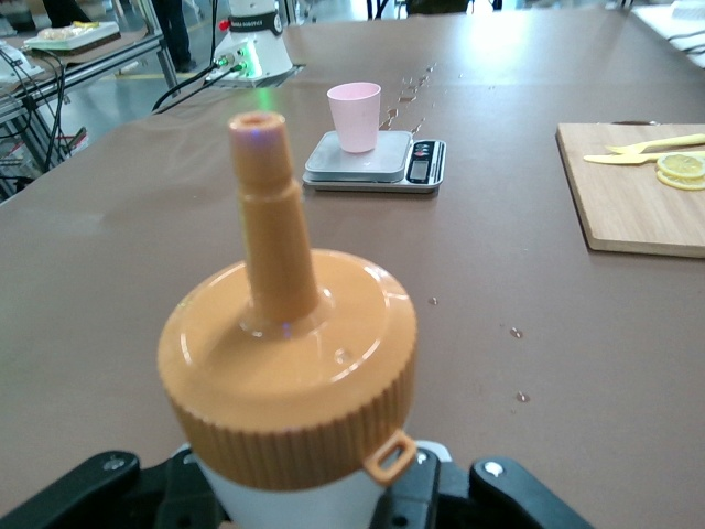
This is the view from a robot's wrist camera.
What depth does the camera see the orange cap seen at [290, 376] at (cm)? No need to be exact. Answer in JSON. -> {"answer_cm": 8}
What is the true 3D distance from the spot at [676, 390] to the spot at [476, 130] (cm)? No need to be exact. Answer in JSON. -> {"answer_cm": 54}
Estimate the distance from the camera to the spot at [676, 390]. I need it in cm. No need to be exact. Answer in JSON. -> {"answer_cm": 34}
Can you see whether the spot at [486, 348] or the spot at [422, 82] is farther from the camera? Answer in JSON. -> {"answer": "spot at [422, 82]"}
The spot at [347, 270] is how far from the camera (cm)? No need to be exact. Answer in JSON. -> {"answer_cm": 10}
is the spot at [581, 470] closer than 20 cm to the camera
Answer in JSON. -> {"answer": false}
